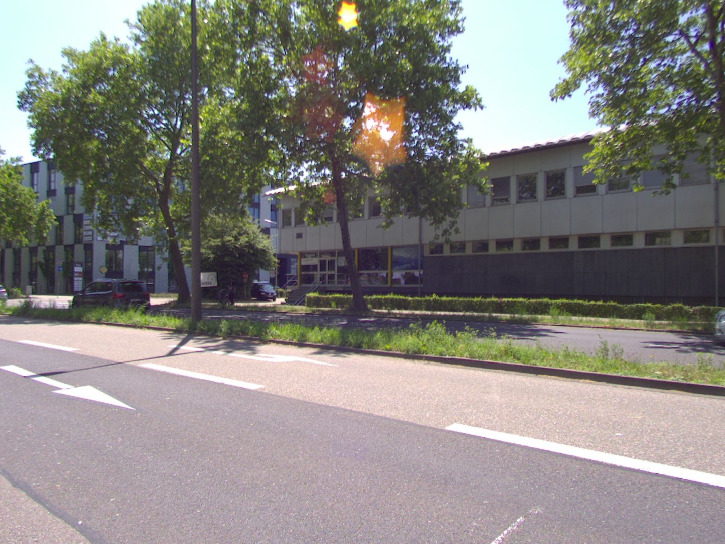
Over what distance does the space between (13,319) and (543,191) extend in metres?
26.7

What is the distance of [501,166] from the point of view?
29154 millimetres

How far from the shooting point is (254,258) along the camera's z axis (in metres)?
45.3

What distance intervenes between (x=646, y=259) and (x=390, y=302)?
1253cm

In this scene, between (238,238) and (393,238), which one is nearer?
(393,238)

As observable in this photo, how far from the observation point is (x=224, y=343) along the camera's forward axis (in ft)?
41.3

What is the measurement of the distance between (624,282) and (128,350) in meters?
23.2

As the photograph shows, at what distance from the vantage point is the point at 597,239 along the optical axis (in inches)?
1110

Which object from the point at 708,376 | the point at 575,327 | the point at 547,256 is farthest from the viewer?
the point at 547,256

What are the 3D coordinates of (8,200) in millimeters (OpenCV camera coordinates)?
(-34968, -6899, 47683)

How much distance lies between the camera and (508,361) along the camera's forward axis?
8672 millimetres

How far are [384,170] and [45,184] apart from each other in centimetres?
6434

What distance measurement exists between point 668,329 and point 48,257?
72663mm

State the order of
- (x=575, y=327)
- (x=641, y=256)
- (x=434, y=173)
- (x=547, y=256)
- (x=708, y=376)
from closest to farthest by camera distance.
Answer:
(x=708, y=376)
(x=575, y=327)
(x=434, y=173)
(x=641, y=256)
(x=547, y=256)

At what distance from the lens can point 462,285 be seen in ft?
102

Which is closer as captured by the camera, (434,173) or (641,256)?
(434,173)

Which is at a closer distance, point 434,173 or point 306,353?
point 306,353

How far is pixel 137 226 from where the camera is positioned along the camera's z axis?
34.5 m

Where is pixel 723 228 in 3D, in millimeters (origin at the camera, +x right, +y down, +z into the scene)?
(15866, -1851, 23215)

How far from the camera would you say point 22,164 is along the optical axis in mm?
58270

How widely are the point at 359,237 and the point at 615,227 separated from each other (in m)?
16.1

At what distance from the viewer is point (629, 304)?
83.4 ft

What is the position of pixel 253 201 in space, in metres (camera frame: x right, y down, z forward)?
(-5.14, -3.23, 23.33)
